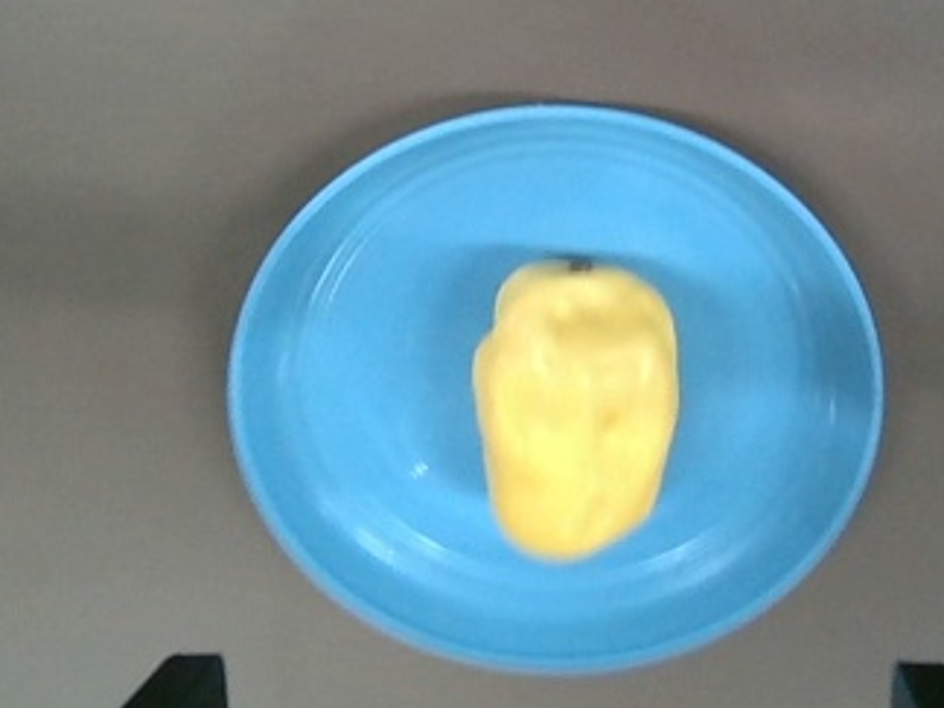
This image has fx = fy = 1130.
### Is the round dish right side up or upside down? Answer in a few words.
Right side up

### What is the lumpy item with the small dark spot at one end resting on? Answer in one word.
Plate

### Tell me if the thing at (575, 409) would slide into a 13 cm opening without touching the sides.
yes

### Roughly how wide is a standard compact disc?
A standard compact disc is about 12 centimetres across.

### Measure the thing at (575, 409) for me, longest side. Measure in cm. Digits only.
8.4

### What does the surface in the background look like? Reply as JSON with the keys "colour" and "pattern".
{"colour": "greyish brown", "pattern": "plain"}

